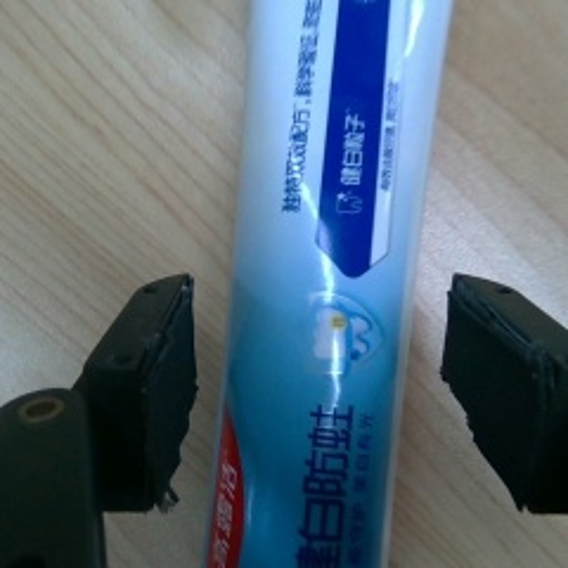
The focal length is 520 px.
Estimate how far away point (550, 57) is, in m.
0.128
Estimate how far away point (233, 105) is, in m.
0.134
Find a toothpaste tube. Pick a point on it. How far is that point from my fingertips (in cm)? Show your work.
Where the fingertips would meet: pixel (316, 313), depth ≈ 11.2 cm
Toothpaste tube: pixel (349, 53), depth ≈ 10.4 cm
Forward = object depth − fingertip depth = 10.4 − 11.2 = -0.8 cm
Right of the fingertips ≈ 0.6 cm
Down from the fingertips ≈ -5.3 cm
Straight-line distance = √(forward² + right² + down²) = √((-0.8)² + 0.6² + (-5.3)²) = 5.4 cm
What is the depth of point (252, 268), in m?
0.105
